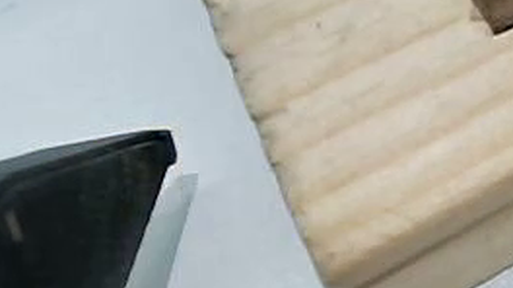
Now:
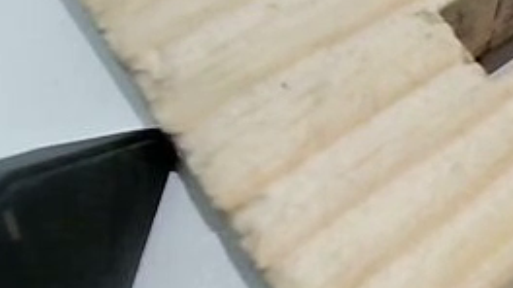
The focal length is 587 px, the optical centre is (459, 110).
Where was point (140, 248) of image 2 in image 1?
on the gripper
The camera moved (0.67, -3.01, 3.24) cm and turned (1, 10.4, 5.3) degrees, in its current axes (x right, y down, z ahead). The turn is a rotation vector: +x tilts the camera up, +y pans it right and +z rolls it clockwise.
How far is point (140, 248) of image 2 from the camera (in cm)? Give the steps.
In image 1: it moves with the camera, so can't triangulate
Depth by eye ~ 9.1 cm
